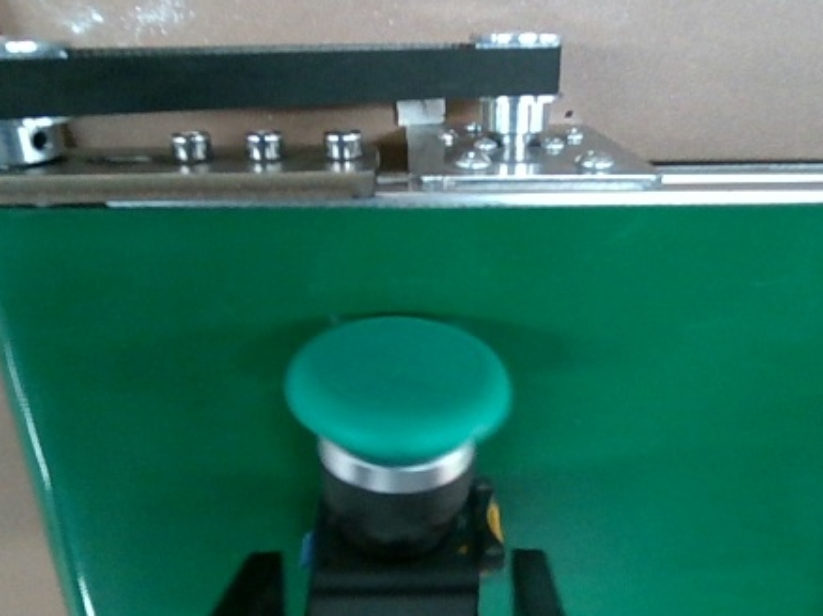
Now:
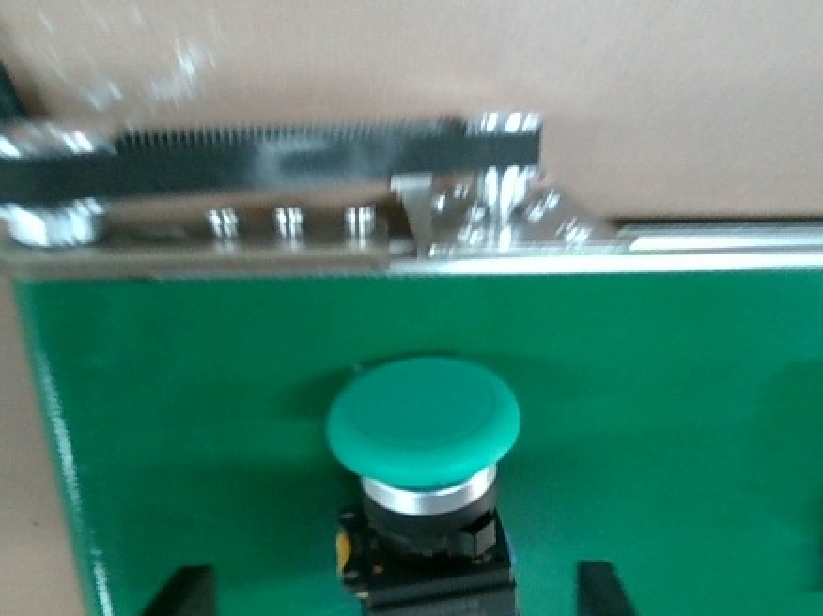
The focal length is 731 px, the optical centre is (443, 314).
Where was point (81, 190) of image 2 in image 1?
[26, 102]
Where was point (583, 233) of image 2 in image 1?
[606, 161]
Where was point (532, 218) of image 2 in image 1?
[551, 151]
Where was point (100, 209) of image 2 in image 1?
[50, 126]
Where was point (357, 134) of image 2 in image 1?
[352, 48]
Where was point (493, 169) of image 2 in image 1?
[505, 98]
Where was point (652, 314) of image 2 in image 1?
[685, 258]
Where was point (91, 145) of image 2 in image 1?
[36, 49]
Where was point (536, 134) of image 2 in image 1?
[556, 51]
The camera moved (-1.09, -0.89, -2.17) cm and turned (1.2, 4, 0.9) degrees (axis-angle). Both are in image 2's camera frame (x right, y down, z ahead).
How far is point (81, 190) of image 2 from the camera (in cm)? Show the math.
In image 1: (26, 102)
Lens distortion: small
With the camera's turn undone = (26, 102) rotated by (-1.2, -4, -0.9) degrees = (-45, 117)
Disparity in x = -45 − 81 = -126 px
Pixels from centre = -45 − 443 = -488 px
Depth = (focal length × move right − pixels from centre × move ahead) / disparity = (731 × (-1.09) − (-488) × (-2.17)) / (-126) = (-796.79 − 1058.96) / (-126) = -1855.75 / (-126) = 14.7 cm
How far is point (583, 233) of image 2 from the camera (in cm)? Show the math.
In image 1: (606, 161)
Lens distortion: small
With the camera's turn undone = (606, 161) rotated by (-1.2, -4, -0.9) degrees = (550, 177)
Disparity in y = 177 − 233 = -56 px
Pixels from centre = 177 − 314 = -137 px
Depth = (focal length × move down − pixels from centre × move ahead) / disparity = (731 × (-0.89) − (-137) × (-2.17)) / (-56) = (-650.59 − 297.29) / (-56) = -947.88 / (-56) = 16.9 cm
